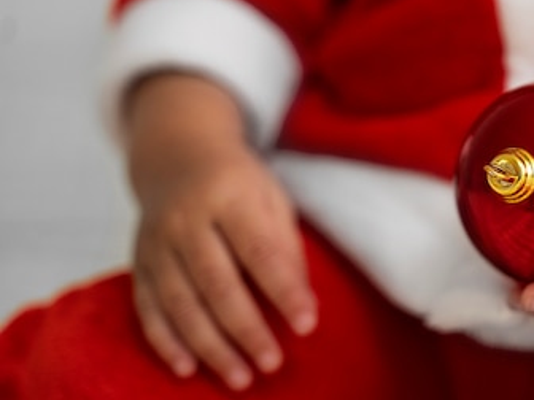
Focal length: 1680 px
depth reading for the white fur cuff @ (204, 53): 608 mm
direct distance the point at (216, 392)–the white fur cuff @ (204, 53): 135 mm
3D distance between the point at (344, 162) and the point at (139, 80): 86 mm
